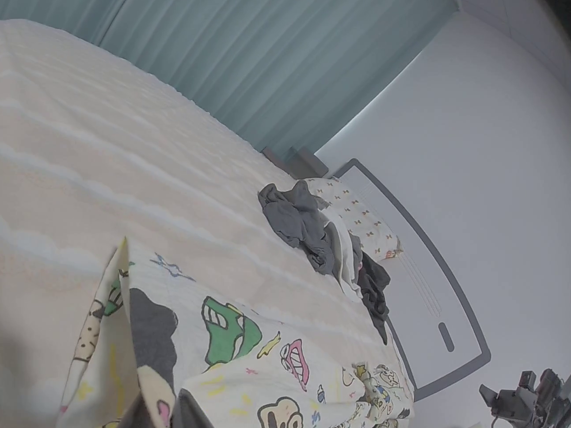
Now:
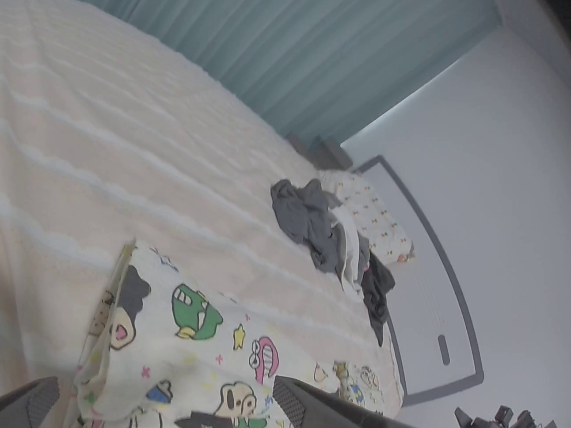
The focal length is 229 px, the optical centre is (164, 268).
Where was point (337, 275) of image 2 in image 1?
[335, 276]
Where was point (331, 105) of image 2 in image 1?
[301, 117]
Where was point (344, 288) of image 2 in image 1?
[343, 289]
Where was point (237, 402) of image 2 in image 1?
[281, 426]
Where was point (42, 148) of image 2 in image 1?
[13, 143]
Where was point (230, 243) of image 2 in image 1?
[230, 245]
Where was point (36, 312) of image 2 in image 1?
out of view
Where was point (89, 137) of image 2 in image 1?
[67, 136]
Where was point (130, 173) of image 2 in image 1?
[114, 172]
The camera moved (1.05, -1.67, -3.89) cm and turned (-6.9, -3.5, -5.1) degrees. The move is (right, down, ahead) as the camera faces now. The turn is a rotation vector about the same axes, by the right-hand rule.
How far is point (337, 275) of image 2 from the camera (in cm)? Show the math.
Match in image 1: (335, 276)
Lens distortion: too large to triangulate
Estimated depth ~ 52.0 cm
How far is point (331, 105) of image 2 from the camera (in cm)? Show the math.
Match in image 1: (301, 117)
Lens distortion: too large to triangulate
Estimated depth ~ 115.3 cm
